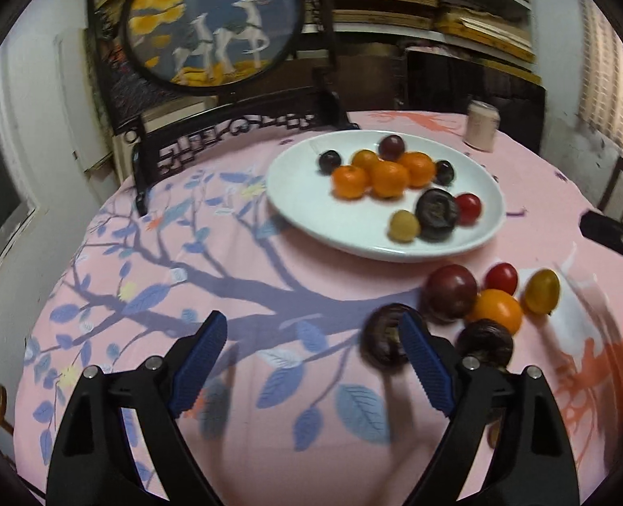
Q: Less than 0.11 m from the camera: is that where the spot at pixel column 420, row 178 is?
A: nope
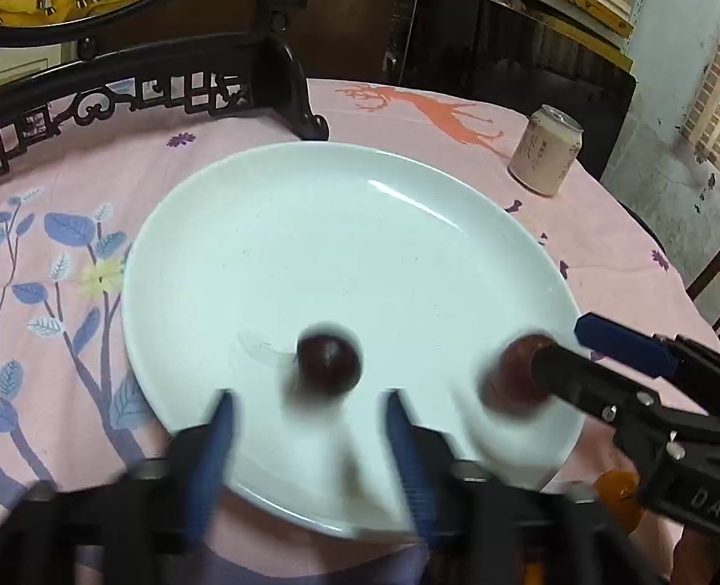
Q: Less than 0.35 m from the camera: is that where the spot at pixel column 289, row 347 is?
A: yep
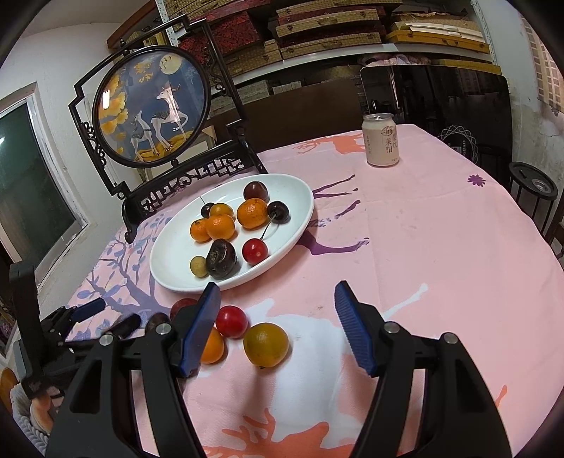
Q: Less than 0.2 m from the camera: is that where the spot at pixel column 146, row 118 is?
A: nope
